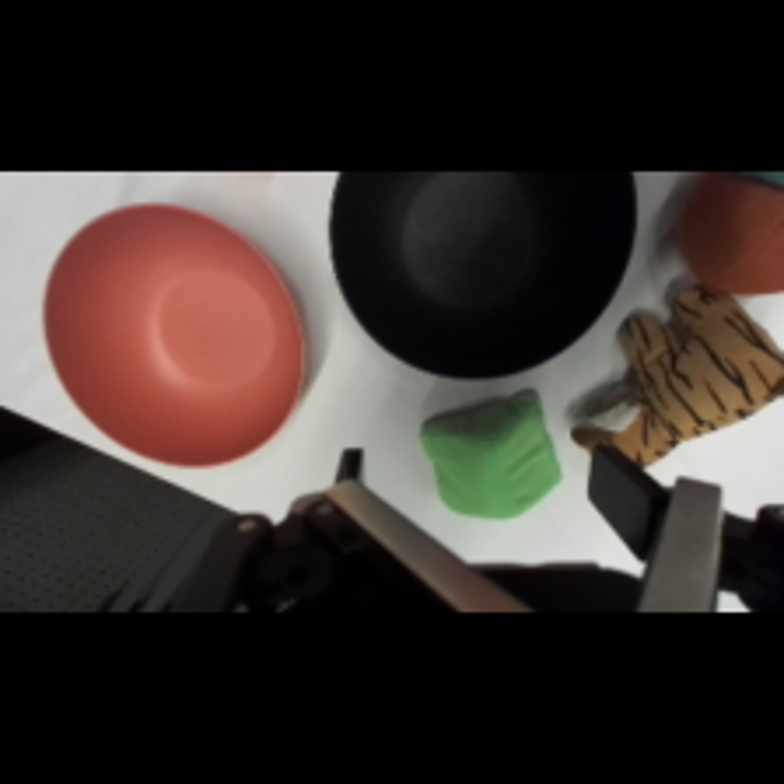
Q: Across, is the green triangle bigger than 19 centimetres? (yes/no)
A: no
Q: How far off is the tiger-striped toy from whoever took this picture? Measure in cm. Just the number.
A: 26.3
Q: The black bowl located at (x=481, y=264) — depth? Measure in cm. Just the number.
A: 30.6
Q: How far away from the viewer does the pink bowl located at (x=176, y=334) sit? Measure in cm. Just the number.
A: 33.5
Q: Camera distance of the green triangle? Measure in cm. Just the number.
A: 30.3
